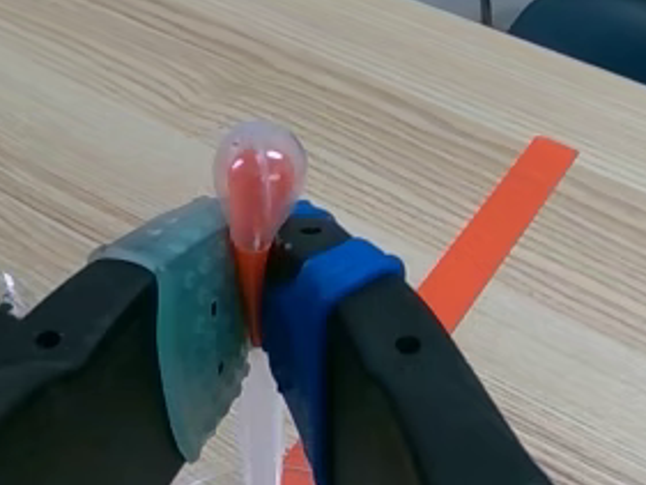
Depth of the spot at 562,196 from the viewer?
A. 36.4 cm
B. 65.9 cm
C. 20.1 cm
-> A
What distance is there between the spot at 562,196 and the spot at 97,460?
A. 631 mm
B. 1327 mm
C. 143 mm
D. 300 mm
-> D
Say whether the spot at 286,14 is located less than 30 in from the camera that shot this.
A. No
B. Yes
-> B
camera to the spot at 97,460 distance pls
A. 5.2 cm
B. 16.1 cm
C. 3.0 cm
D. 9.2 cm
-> D
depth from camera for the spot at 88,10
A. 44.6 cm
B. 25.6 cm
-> A
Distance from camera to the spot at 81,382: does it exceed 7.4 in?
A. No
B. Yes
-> A
